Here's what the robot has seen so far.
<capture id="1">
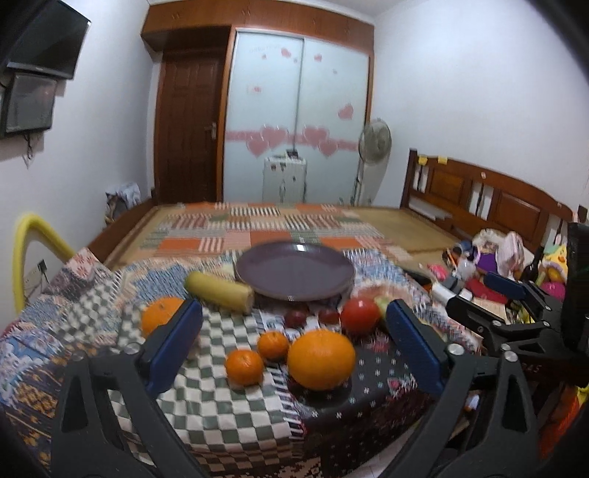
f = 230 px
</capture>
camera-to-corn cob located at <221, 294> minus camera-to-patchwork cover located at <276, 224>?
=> -0.856 m.
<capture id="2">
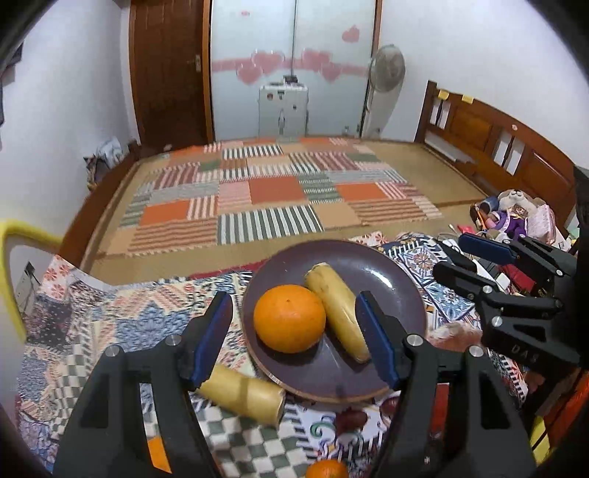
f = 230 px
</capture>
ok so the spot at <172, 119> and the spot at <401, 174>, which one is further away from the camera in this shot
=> The spot at <172, 119>.
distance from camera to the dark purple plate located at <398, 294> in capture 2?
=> 0.239 m.
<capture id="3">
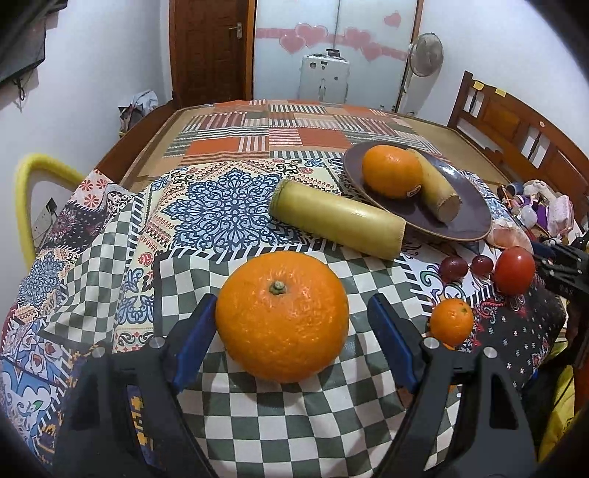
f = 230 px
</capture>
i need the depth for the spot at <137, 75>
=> 1.237 m.
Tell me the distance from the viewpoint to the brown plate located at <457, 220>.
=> 0.204 m.
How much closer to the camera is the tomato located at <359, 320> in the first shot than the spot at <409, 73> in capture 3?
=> 1.152 m.
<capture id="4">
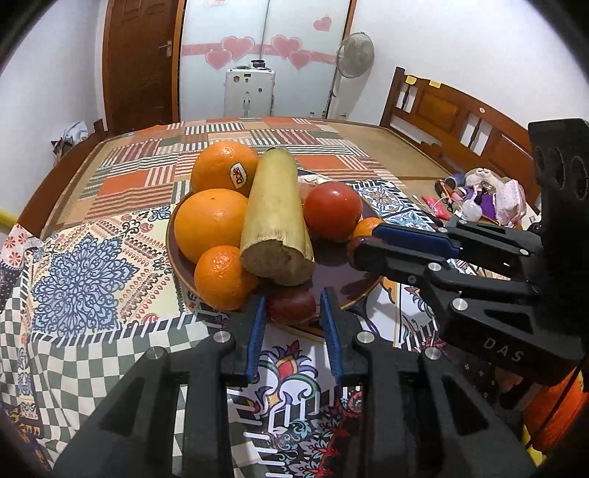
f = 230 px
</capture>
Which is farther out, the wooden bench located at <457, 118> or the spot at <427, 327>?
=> The wooden bench located at <457, 118>.
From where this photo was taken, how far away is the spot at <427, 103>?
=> 1.101 m.
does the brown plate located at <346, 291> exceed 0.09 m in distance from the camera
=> Yes.
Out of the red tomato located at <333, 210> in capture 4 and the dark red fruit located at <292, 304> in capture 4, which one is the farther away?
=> The red tomato.
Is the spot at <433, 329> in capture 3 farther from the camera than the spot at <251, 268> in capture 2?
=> No.
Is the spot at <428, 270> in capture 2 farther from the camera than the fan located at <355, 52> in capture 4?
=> No.
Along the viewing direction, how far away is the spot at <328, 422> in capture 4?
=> 0.101 m.
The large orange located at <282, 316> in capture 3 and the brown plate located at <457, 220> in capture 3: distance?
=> 0.224 m.
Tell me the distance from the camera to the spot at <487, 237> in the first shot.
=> 0.843 m.
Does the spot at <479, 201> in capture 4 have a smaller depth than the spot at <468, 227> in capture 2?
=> Yes.
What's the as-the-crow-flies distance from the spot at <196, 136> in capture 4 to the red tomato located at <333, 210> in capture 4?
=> 0.922 m.
